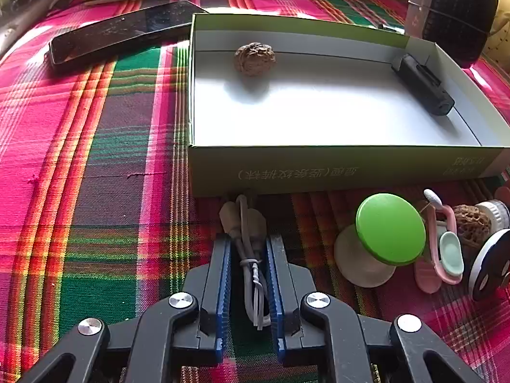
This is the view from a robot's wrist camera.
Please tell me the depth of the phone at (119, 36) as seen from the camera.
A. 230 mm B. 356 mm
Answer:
A
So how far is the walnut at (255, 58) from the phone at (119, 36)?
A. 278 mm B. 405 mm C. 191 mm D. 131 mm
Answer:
D
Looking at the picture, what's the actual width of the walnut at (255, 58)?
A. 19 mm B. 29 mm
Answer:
B
